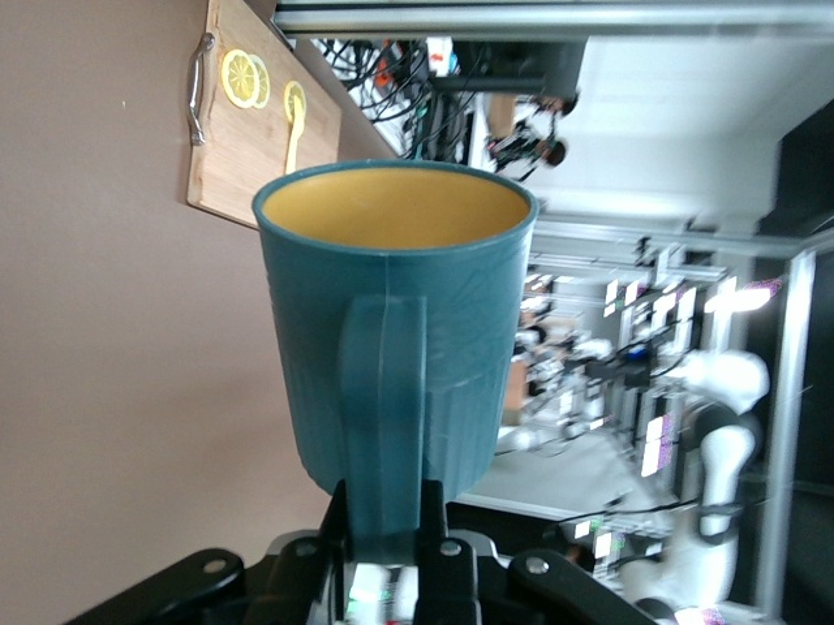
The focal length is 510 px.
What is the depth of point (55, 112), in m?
0.38
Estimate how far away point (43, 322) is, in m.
0.39
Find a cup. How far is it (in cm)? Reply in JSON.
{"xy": [395, 259], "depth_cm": 10.5}
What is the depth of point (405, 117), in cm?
122.5
